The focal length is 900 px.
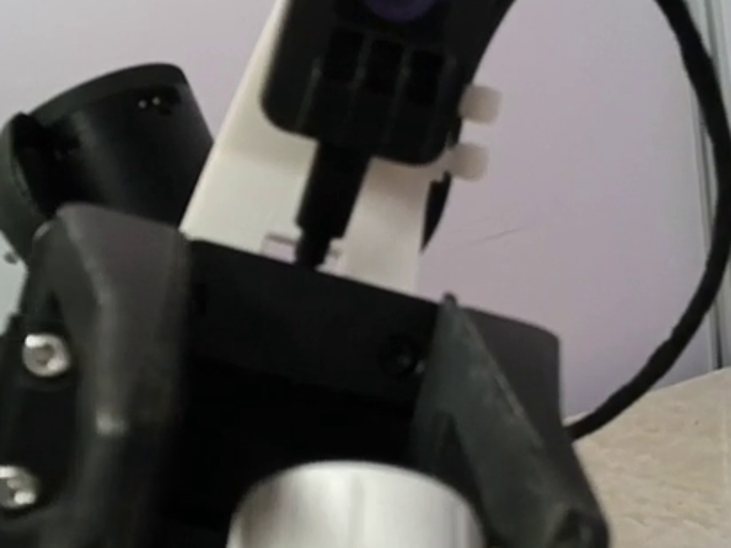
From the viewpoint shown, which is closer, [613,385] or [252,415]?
[252,415]

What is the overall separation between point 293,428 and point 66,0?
2.084ft

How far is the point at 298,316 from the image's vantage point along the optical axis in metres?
0.156

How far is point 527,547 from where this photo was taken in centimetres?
9.6

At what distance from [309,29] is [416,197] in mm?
49

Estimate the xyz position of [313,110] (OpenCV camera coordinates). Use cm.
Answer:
(-0.9, -2.9, 16.2)

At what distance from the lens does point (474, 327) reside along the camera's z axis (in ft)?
0.473

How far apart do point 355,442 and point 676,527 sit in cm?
53.0

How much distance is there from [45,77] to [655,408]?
2.026ft

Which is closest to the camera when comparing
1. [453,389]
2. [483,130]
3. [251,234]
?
[453,389]

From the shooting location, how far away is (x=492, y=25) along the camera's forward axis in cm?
16.7

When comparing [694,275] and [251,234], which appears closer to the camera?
[251,234]

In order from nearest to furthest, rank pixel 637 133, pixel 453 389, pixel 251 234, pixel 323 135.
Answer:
1. pixel 453 389
2. pixel 323 135
3. pixel 251 234
4. pixel 637 133

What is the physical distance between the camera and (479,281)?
848 mm

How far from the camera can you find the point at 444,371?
0.490ft

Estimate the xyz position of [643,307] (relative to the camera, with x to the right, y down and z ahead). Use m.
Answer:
(0.286, 0.034, 0.913)

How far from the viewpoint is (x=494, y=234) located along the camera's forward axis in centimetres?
84.5

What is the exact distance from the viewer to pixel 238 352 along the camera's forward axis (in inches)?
6.04

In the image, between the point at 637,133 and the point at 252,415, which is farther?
the point at 637,133

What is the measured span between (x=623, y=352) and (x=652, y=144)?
21.3 cm

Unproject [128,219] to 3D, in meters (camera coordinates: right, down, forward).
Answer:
(-0.036, -0.008, 0.136)

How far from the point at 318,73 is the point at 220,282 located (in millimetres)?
41

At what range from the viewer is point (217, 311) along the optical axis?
153 mm
